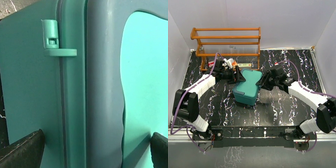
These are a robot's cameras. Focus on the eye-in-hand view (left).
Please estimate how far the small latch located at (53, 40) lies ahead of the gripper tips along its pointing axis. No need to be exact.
2cm.
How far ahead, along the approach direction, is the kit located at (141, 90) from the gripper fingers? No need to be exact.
1cm.
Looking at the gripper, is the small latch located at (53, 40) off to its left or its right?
Left.
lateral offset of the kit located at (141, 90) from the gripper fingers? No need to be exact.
Right by 3cm.
